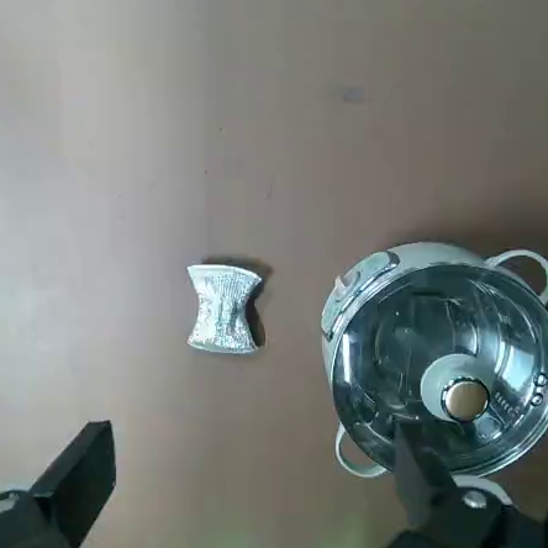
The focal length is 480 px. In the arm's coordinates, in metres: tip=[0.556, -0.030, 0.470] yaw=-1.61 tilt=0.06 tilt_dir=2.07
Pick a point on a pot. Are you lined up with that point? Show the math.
Pot: pixel (444, 374)
Going straight down, the gripper lands at: (297, 249)
Error right in the image: about 0.143 m
Error up in the image: about -0.096 m
Image right, in the arm's axes = (cos(yaw), sin(yaw)) = (cos(-1.61), sin(-1.61)) = (-0.039, -0.999)
Image up, in the arm's axes = (-sin(yaw), cos(yaw)) = (0.999, -0.039)
Move = error right * image right + error up * image up = 0.143 * (-0.039, -0.999) + (-0.096) * (0.999, -0.039) = (-0.101, -0.139) m
Goal = tip + move = (0.556, -0.030) + (-0.101, -0.139) = (0.455, -0.169) m
Length of the move = sqrt((-0.101)^2 + (-0.139)^2) = 0.172 m
Lined up (within 0.02 m)? 0.172 >= 0.02, so no
